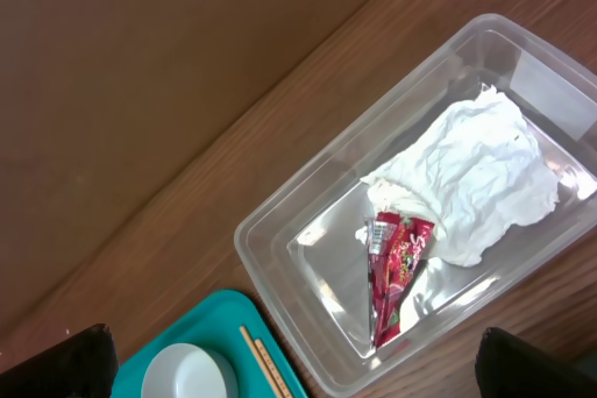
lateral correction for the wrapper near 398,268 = right
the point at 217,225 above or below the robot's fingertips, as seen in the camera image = above
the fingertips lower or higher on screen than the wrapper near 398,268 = lower
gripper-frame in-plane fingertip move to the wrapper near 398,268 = right 9.7cm, down 13.0cm
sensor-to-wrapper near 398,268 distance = 35.9cm
